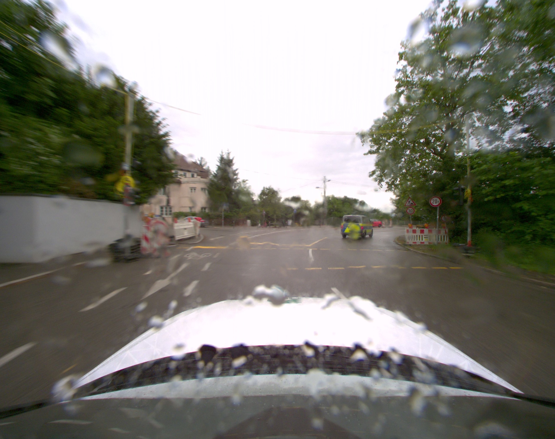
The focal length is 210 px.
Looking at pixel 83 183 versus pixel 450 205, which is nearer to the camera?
pixel 83 183

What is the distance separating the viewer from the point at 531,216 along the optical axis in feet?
25.2

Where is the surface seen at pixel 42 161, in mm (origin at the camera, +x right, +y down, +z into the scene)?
(-7714, -1813, 6720)

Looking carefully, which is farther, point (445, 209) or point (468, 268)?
point (445, 209)

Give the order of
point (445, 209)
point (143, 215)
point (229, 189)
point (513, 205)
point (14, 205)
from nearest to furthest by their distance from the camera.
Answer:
point (14, 205) → point (513, 205) → point (445, 209) → point (143, 215) → point (229, 189)

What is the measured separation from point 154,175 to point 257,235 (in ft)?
27.4

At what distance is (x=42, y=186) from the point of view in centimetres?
665

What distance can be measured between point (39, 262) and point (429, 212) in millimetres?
20221

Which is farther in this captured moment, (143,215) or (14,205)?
(143,215)

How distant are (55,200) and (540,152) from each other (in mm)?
20186

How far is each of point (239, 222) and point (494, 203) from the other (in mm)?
29105

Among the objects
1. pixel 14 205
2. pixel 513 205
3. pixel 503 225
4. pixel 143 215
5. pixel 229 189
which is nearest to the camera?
pixel 14 205

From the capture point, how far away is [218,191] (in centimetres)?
3339

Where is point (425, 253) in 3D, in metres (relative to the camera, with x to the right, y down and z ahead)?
(6.78, 1.64, 9.77)

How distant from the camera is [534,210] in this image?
25.2 ft

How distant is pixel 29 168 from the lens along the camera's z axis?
6.48m

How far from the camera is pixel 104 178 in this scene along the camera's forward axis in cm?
935

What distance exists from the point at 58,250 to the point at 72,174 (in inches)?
115

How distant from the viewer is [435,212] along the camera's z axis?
576 inches

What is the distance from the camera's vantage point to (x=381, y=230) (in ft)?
99.0

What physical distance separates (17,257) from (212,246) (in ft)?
20.5

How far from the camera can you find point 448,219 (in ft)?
37.9

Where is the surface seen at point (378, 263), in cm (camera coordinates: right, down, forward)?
(348, 160, 742)
